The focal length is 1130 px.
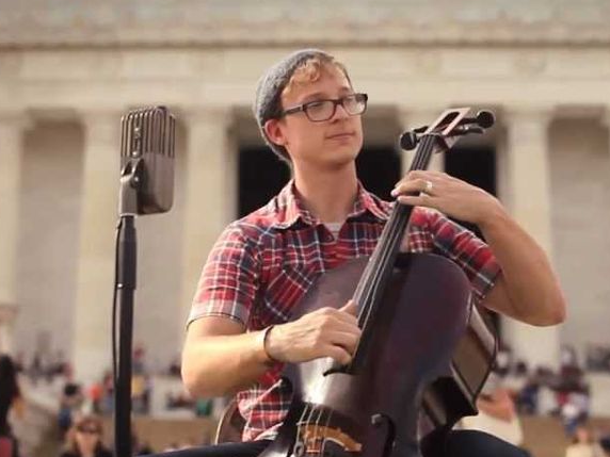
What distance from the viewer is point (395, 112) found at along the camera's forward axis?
4525 centimetres

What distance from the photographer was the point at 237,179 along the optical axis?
4946 centimetres

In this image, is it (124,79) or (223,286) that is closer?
(223,286)

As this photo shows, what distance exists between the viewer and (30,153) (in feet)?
160

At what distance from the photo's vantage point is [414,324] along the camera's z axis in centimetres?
307

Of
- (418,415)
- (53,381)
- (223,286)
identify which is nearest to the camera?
(418,415)

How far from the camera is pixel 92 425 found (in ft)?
35.0

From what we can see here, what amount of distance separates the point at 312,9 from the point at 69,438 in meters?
38.4

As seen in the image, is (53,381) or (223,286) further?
(53,381)

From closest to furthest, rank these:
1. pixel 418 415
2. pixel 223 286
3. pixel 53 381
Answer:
1. pixel 418 415
2. pixel 223 286
3. pixel 53 381

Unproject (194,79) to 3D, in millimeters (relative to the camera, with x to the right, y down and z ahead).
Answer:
(-4288, -5818, 44892)

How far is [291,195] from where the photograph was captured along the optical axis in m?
3.77

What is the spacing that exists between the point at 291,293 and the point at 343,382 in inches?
30.4

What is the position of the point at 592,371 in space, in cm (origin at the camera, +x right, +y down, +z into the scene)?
(1082, 537, 4203)

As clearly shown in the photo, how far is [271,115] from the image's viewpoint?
3735mm

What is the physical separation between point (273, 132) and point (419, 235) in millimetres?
593

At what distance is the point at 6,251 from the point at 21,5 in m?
11.3

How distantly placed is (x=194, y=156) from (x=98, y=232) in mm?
4756

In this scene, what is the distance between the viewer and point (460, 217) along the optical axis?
10.8 ft

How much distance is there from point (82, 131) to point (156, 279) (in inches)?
285

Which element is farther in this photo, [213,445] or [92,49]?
[92,49]

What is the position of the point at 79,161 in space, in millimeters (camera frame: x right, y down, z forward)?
(-9508, -2823, 48727)

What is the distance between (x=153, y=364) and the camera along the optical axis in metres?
44.6
